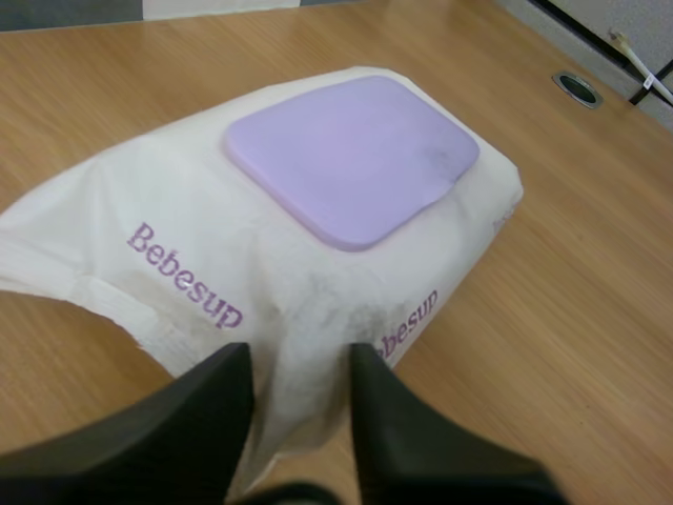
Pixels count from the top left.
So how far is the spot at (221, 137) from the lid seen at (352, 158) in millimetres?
~47 mm

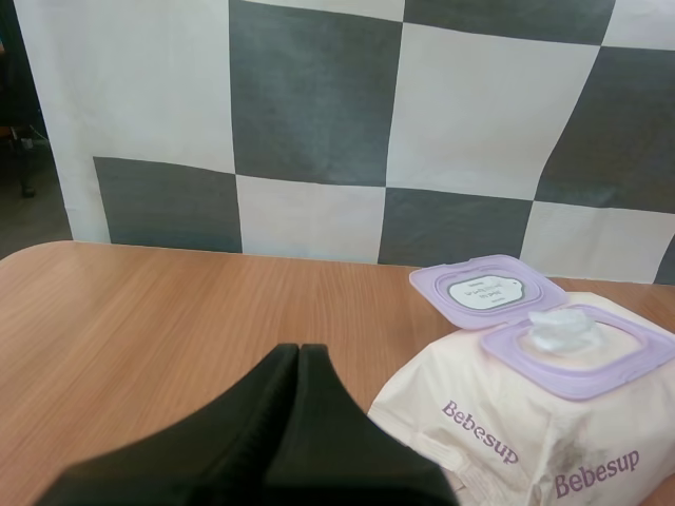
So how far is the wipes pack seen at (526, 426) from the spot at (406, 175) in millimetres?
~279 mm

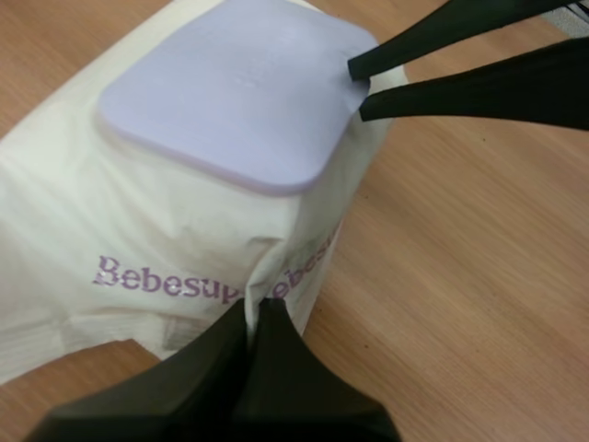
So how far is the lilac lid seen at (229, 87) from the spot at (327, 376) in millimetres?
~96 mm

